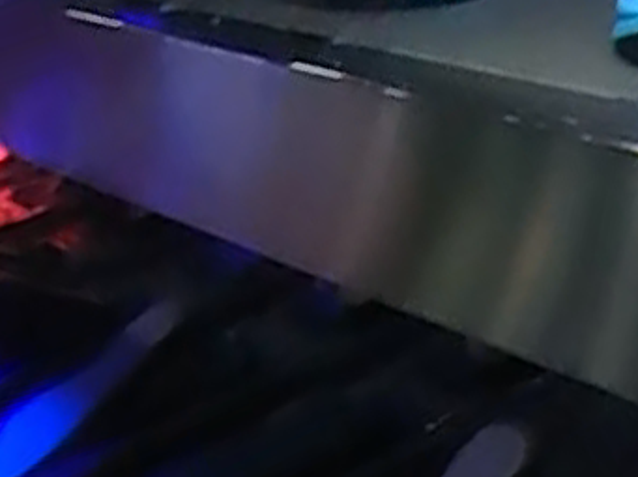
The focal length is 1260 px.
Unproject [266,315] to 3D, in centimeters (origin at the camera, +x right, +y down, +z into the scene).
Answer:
(-5.4, 8.0, 132.0)

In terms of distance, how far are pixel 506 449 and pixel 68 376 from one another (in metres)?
0.476

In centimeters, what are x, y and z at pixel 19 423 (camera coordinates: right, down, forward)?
(-28.1, 17.5, 120.9)

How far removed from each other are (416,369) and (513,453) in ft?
1.122

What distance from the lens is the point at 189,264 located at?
1640 mm

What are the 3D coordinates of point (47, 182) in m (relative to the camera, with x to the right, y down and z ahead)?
(-0.389, -0.081, 1.836)

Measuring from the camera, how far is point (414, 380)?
4.227ft

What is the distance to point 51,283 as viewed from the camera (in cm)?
150.2

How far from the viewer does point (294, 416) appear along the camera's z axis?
4.261 feet

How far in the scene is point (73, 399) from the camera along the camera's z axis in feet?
3.954

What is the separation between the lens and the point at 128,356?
1.213m

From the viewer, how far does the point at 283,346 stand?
1302 millimetres

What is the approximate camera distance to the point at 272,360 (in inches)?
51.14

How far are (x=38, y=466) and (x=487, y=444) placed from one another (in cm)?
42.4

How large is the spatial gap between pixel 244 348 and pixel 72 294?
24.6 centimetres

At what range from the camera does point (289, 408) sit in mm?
1299
